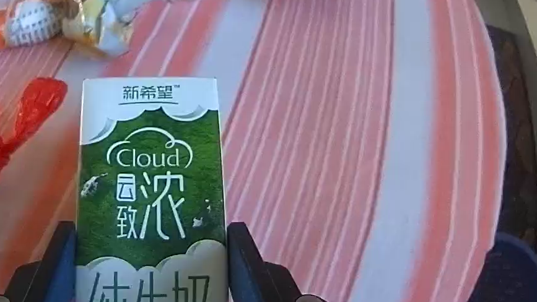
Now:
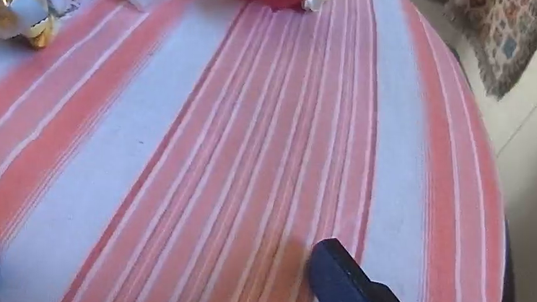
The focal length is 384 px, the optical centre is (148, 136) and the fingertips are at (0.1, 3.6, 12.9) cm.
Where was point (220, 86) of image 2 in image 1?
[265, 66]
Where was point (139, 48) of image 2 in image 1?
[197, 38]
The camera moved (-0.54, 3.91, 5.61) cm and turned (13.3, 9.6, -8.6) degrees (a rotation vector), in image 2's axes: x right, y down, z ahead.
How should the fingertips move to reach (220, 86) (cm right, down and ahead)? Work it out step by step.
In image 1: (265, 66)
Lens distortion: small
Without the rotation = (265, 66) rotated by (-13.3, -9.6, 8.6) degrees = (199, 169)
Shift in y = 169 - 86 = 83 px
Pixels from centre = 169 - 136 = 33 px
Depth = (focal length * move down - pixels from centre * move ahead) / shift = (384 * 3.91 - 33 * 5.61) / 83 = (1501.44 - 185.13) / 83 = 1316.31 / 83 = 15.9 cm
Right of the camera = (x - centre x) * depth / focal length = (220 - 148) * 15.9 / 384 = 3.0 cm
Down from the camera = (y - centre y) * depth / focal length = (86 - 136) * 15.9 / 384 = -2.1 cm
From the fingertips = (right, down, depth) - fingertips = (3.0, -2.1, 15.9) - (0.1, 3.6, 12.9) = (2.9, -5.7, 3.0) cm
Between the fingers? no
